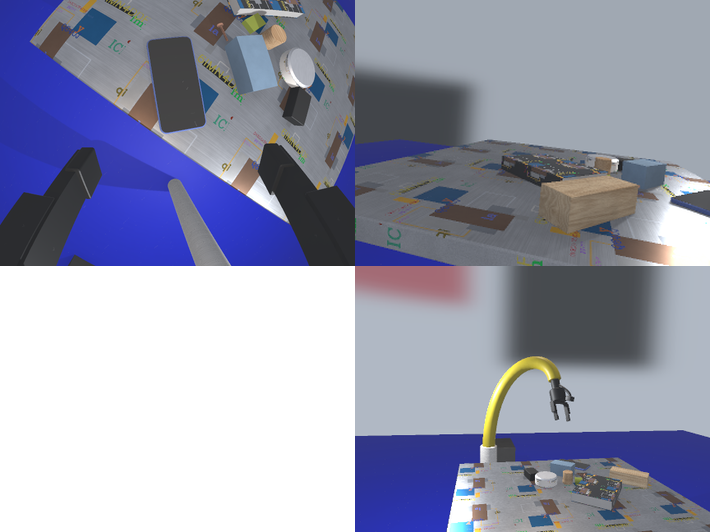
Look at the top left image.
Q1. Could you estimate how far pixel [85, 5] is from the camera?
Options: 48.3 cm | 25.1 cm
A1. 25.1 cm

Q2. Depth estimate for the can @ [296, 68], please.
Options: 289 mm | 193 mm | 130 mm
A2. 289 mm

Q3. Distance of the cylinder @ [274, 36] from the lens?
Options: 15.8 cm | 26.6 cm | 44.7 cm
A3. 26.6 cm

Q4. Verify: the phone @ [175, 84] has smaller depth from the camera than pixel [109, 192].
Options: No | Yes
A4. Yes

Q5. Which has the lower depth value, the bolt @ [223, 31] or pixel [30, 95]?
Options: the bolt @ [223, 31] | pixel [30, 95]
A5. the bolt @ [223, 31]

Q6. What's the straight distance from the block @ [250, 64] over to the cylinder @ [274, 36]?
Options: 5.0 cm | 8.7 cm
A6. 8.7 cm

